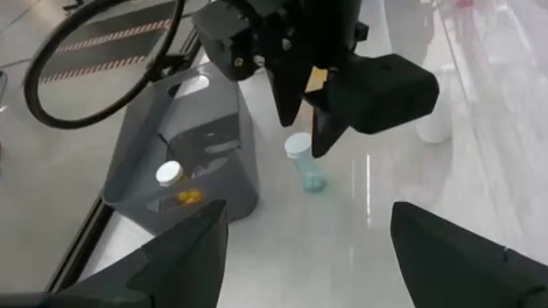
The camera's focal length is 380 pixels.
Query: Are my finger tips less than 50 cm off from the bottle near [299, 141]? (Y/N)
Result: Y
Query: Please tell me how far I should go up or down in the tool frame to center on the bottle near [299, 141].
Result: down 5.6 cm
